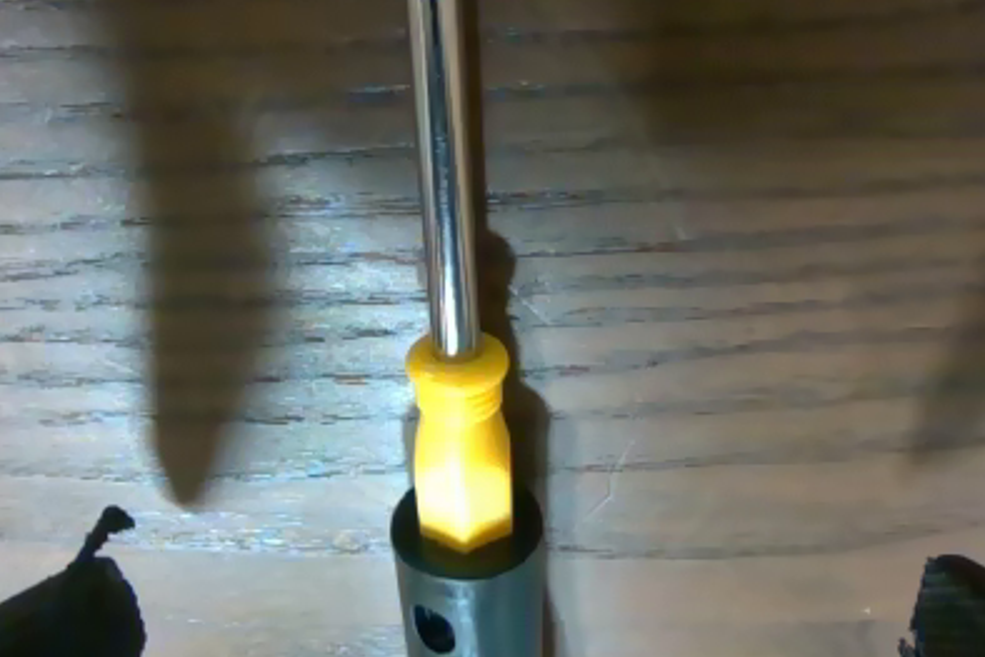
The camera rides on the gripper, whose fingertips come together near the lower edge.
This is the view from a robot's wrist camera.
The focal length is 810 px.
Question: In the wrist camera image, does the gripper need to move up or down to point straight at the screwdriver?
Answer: up

